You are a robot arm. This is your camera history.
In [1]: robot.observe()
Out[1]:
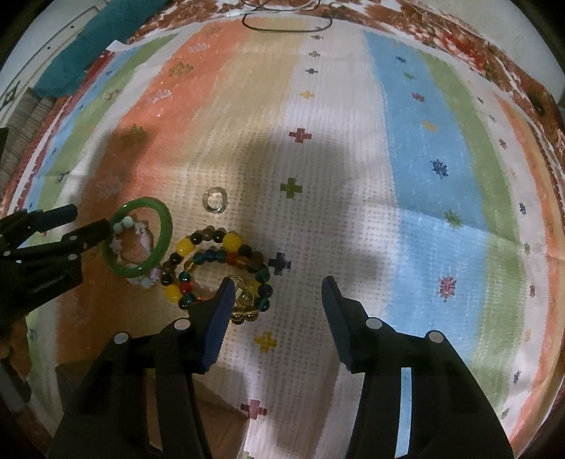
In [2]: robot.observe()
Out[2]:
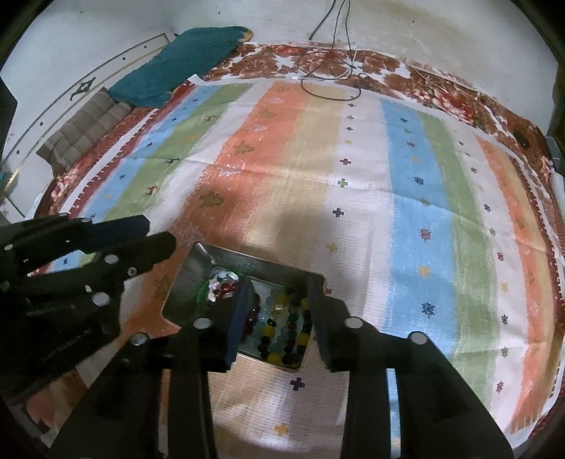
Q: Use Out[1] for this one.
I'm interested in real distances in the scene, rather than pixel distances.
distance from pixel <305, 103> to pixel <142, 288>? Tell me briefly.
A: About 22.8 centimeters apart.
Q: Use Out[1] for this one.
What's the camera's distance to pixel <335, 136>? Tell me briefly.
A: Looks like 17.8 centimeters.
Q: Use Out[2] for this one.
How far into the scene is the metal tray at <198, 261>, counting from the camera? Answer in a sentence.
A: I'd say 22.7 centimeters.
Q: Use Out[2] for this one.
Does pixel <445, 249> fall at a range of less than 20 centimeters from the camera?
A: Nope.
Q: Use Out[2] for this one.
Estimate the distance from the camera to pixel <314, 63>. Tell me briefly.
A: Estimated at 61.5 centimeters.
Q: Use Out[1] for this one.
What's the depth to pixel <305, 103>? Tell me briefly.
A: Around 19.2 centimeters.
